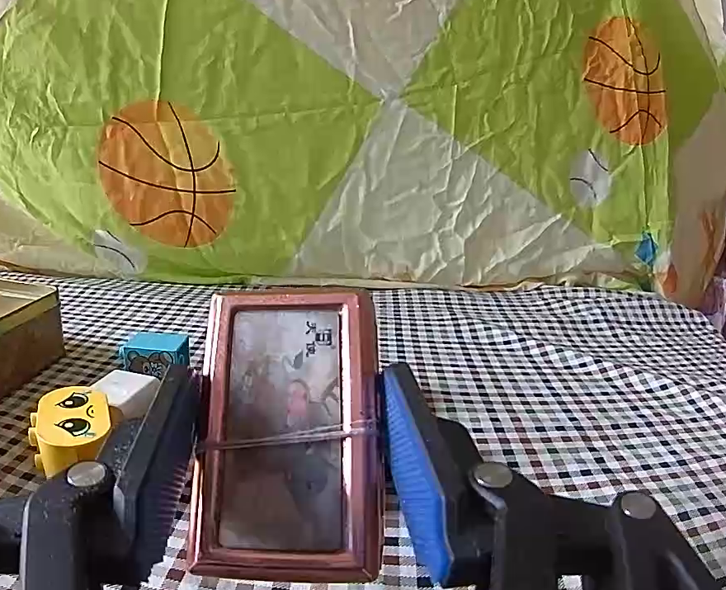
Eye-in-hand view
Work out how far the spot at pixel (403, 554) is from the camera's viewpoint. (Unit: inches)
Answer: Depth: 7.6 in.
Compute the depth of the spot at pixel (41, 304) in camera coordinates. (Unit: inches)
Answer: That's 12.2 in.
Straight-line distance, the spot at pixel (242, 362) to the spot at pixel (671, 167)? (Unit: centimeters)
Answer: It's about 62.8 cm.
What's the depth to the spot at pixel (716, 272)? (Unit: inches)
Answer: 24.3 in or so.
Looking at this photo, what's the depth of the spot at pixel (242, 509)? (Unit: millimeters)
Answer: 103 mm or so.
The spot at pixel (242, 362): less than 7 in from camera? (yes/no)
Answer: Yes
